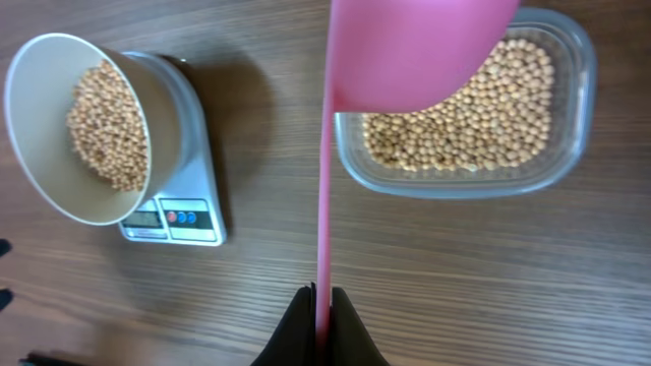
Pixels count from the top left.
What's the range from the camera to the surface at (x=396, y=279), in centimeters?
34.2 cm.
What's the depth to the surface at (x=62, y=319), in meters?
0.542 m.
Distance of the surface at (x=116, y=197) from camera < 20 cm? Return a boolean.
False
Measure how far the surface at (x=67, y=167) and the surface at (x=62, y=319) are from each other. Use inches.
13.9 in.
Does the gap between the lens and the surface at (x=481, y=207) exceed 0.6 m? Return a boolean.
False
